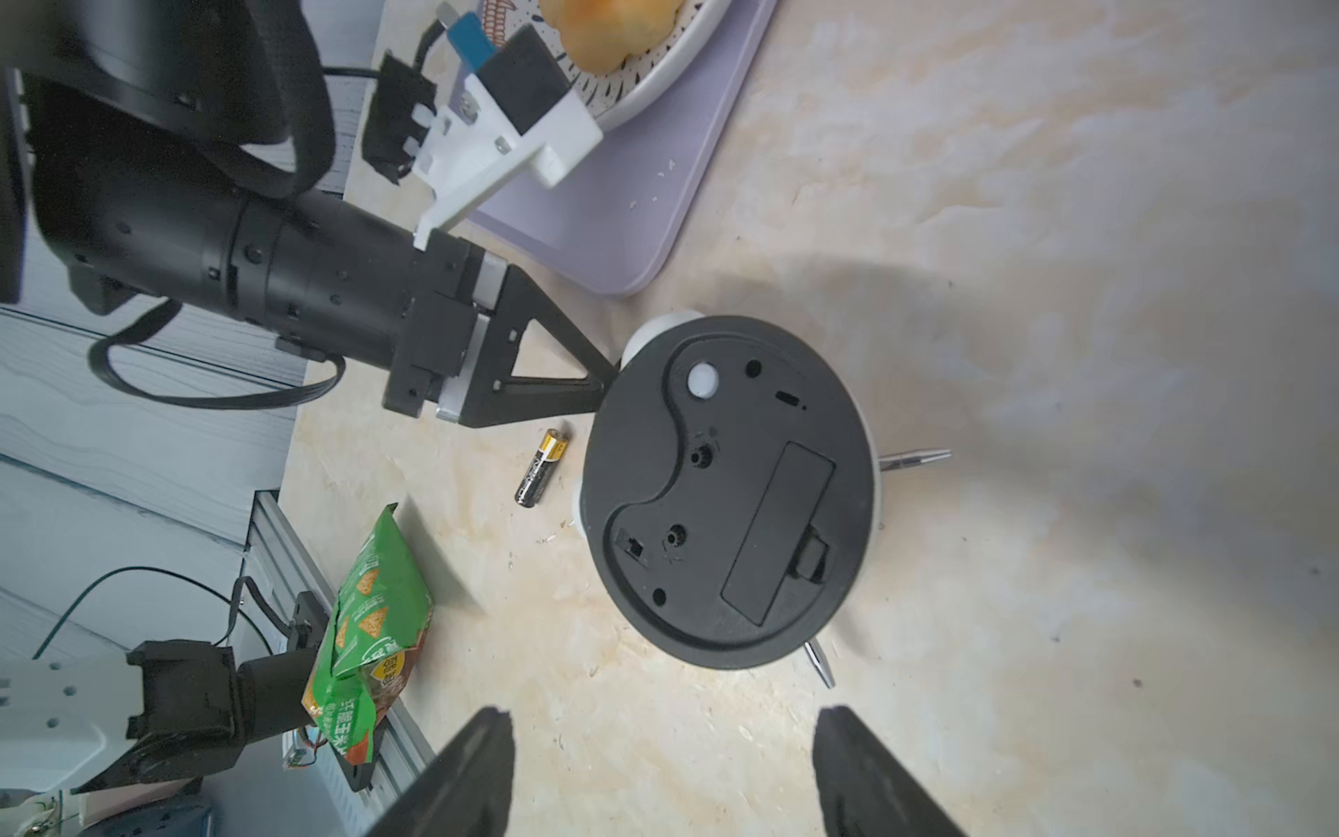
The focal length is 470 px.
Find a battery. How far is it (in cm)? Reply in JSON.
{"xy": [551, 451], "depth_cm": 27.8}
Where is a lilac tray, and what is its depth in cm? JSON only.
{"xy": [597, 228], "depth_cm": 27.5}
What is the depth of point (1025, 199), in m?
0.16
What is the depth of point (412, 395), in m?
0.17
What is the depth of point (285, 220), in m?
0.16
